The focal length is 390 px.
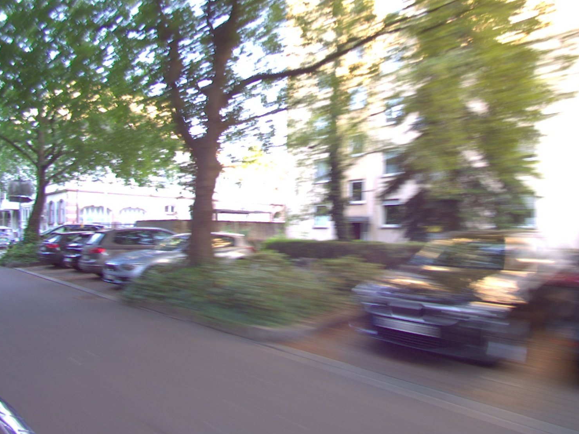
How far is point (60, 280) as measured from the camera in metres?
12.7

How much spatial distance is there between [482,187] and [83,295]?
1168 cm

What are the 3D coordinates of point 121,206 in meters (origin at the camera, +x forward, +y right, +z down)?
(36.63, -15.12, -0.87)

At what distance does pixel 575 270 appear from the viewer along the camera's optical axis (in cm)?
364

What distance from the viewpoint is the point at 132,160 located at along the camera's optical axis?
13.5 meters

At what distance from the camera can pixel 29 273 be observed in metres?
14.5

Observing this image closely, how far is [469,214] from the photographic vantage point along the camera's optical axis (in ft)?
38.7

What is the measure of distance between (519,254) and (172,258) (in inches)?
321

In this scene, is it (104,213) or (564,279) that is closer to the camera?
(564,279)

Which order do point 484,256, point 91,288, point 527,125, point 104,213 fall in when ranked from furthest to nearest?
point 104,213
point 91,288
point 527,125
point 484,256

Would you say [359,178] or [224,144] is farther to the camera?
[359,178]

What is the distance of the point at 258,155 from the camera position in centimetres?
1457

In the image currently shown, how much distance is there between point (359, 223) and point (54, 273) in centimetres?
1511

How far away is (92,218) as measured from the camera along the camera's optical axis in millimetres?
35231

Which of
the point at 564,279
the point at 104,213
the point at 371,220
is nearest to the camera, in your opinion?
the point at 564,279

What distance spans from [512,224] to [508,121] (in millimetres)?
6491

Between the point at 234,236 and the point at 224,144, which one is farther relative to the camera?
the point at 234,236

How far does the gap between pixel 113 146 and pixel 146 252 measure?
4665 millimetres

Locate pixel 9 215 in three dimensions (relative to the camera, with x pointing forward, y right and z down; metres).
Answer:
(51.51, -34.86, -0.20)

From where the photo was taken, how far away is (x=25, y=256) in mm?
17000

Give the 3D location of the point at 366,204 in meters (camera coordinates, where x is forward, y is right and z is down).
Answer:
(22.54, 4.52, -0.71)

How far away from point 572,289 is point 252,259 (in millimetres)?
8101

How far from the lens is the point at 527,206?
1288cm
